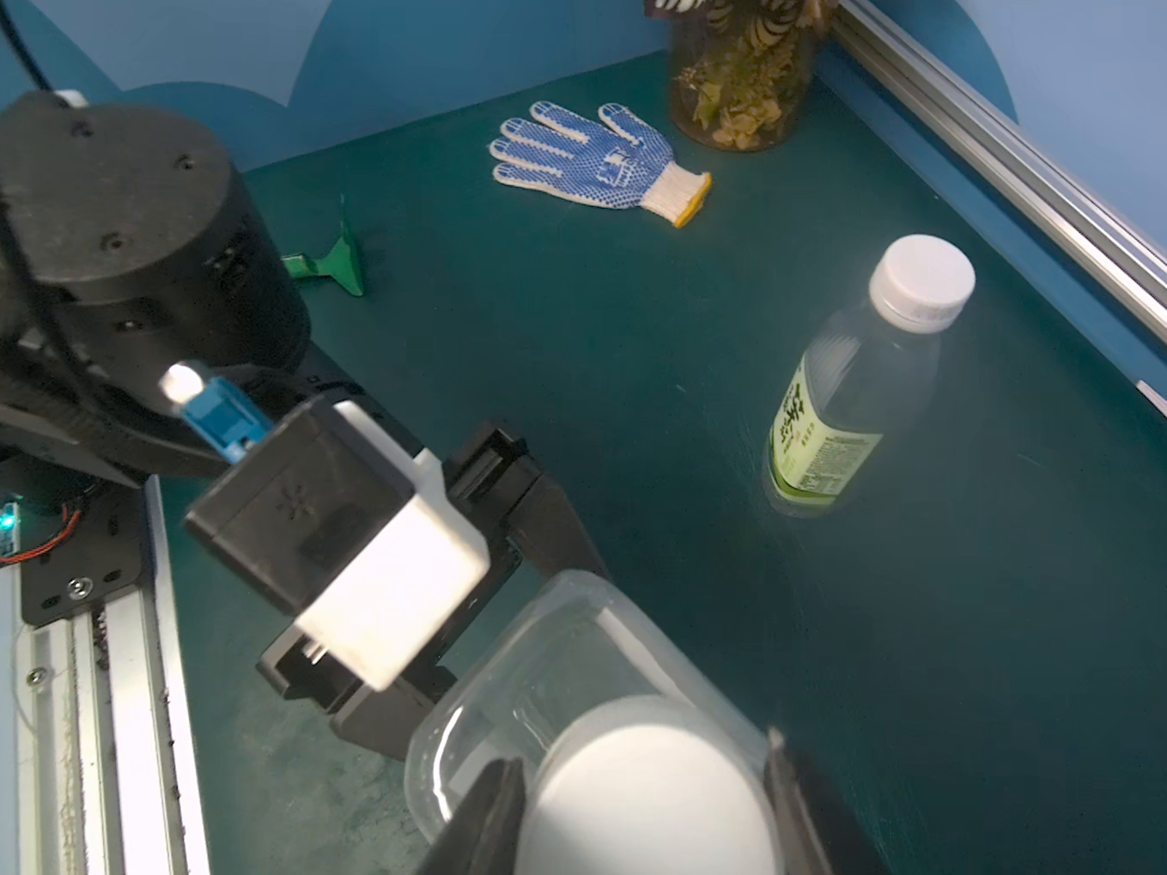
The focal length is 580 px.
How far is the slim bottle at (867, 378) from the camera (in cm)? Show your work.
Physical size ≈ 6.8 cm
Edge pixels: (813, 339), (918, 416)
Apparent size = √((918 − 813)² + (416 − 339)²) = 130 px
Depth = focal length × physical size / apparent size = 580 × 6.8 / 130 = 30.3 cm
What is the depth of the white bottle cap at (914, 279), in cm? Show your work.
Physical size ≈ 3.9 cm
Edge pixels: (881, 260), (961, 307)
Apparent size = √((961 − 881)² + (307 − 260)²) = 93 px
Depth = focal length × physical size / apparent size = 580 × 3.9 / 93 = 24.3 cm
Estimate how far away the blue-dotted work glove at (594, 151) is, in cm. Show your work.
Physical size ≈ 22.4 cm
Edge pixels: (500, 129), (710, 180)
Apparent size = √((710 − 500)² + (180 − 129)²) = 216 px
Depth = focal length × physical size / apparent size = 580 × 22.4 / 216 = 60.1 cm
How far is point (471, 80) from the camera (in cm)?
63.0
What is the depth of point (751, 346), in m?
0.488
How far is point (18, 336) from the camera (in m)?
0.156
